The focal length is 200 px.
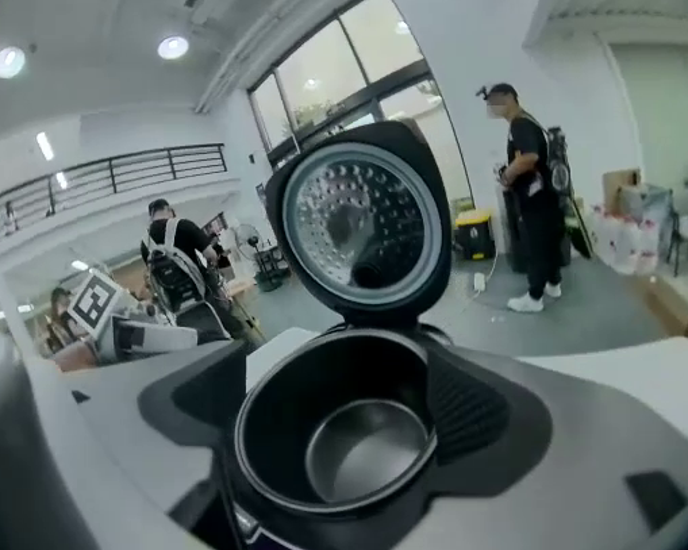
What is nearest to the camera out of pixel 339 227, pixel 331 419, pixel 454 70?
pixel 339 227

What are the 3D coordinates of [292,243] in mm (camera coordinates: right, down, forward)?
(-86, -51, 330)

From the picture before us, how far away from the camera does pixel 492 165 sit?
6.362 ft

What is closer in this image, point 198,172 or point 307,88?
point 307,88

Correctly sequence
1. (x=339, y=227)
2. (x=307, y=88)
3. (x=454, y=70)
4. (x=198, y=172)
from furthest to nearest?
(x=198, y=172) > (x=307, y=88) > (x=454, y=70) > (x=339, y=227)

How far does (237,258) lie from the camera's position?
4.845 m

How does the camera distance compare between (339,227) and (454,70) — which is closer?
(339,227)

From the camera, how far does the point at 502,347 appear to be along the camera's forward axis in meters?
1.101

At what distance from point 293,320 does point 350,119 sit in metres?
3.158

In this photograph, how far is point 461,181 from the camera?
2378mm

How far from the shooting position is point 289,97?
2974 millimetres

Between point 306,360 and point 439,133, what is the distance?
3.075m

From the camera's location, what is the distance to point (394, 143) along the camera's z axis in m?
0.177

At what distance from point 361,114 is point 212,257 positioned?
2945 mm

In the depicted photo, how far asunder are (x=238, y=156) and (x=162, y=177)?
1.759m

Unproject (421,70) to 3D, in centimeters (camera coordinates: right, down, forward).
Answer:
(105.4, -262.8, 180.3)

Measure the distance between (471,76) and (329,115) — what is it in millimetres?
2223

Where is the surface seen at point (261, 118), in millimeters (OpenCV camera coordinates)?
(-1823, -3402, 3493)

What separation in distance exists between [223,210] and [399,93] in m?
5.277

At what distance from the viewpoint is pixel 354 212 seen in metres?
0.258

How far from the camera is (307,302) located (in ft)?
9.794

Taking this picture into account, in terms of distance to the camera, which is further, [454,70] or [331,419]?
[454,70]

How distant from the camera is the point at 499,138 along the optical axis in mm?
1728
